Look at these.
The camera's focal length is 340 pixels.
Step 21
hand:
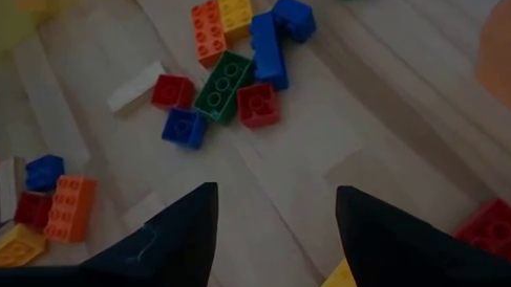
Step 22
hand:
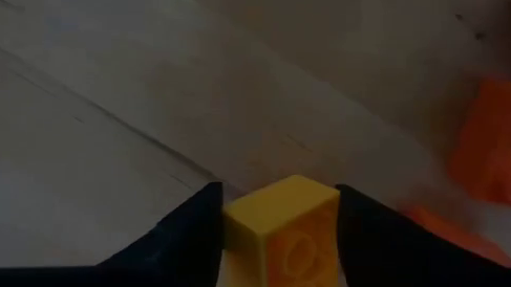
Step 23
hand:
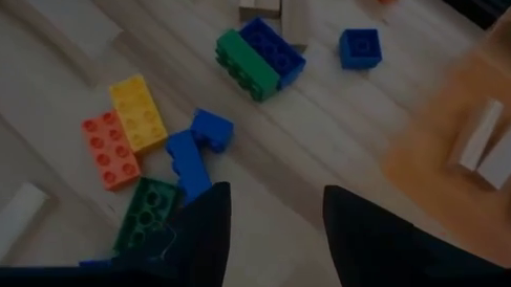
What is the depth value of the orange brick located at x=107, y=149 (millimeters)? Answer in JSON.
{"value_mm": 280}
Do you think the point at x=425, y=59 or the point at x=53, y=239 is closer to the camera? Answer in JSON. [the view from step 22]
{"value": "point at x=425, y=59"}
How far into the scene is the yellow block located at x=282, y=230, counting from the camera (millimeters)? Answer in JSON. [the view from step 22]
{"value_mm": 85}
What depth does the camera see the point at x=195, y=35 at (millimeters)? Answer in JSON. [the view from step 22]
{"value_mm": 102}
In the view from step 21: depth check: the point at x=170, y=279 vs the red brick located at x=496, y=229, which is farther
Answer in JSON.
{"value": "red brick located at x=496, y=229"}
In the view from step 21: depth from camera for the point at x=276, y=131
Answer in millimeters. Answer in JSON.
{"value_mm": 309}
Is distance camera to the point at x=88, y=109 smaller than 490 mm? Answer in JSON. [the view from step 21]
{"value": true}
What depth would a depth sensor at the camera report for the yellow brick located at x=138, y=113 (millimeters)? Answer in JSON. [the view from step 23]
{"value_mm": 288}
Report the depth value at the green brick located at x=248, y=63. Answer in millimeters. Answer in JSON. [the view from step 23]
{"value_mm": 293}
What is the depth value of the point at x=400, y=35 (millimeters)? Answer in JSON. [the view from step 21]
{"value_mm": 296}
